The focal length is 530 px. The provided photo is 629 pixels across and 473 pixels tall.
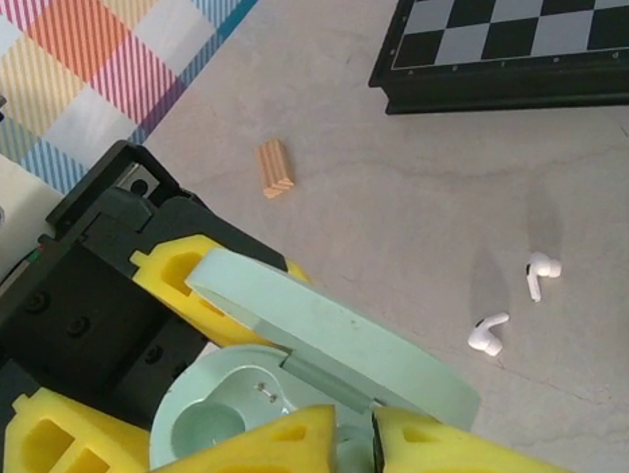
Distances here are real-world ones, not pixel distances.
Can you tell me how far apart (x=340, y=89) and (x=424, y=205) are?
0.185 meters

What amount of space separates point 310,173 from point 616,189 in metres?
0.268

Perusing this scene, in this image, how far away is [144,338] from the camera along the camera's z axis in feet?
0.544

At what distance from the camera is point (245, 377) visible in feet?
0.334

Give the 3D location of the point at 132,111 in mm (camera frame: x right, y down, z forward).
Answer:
(-246, -170, 731)

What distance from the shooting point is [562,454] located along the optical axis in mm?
302

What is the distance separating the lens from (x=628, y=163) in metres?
0.358

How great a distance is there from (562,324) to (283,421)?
303mm

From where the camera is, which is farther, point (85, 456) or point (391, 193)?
point (391, 193)

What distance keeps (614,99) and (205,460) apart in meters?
0.412

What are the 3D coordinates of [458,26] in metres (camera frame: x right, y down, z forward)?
(0.124, -0.181, 0.445)

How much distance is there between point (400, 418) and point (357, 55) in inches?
20.66

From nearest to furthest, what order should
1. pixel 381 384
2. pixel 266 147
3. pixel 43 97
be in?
1. pixel 381 384
2. pixel 266 147
3. pixel 43 97

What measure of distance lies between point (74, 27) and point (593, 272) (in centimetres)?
62.4

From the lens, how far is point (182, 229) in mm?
132

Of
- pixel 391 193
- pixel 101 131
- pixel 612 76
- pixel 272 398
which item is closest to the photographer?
pixel 272 398

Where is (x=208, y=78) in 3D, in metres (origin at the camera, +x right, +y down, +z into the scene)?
(-0.136, -0.202, 0.686)

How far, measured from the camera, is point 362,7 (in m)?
0.593

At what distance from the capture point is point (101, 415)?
0.126 meters

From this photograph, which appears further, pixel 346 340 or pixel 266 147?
pixel 266 147

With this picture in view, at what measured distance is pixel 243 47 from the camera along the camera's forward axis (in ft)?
2.225

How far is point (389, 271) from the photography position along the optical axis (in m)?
0.419

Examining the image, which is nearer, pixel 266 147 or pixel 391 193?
pixel 391 193
